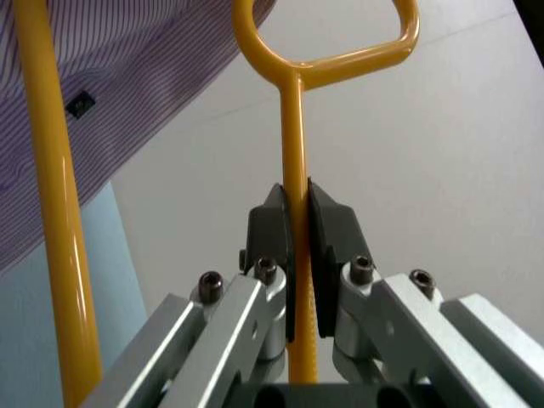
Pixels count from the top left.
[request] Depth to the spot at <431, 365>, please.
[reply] 6.1cm
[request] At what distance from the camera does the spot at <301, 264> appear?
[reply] 12.0cm
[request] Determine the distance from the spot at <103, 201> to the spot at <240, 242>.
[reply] 23.3cm
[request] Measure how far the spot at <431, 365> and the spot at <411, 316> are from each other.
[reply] 0.9cm
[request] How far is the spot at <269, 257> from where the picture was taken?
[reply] 9.4cm
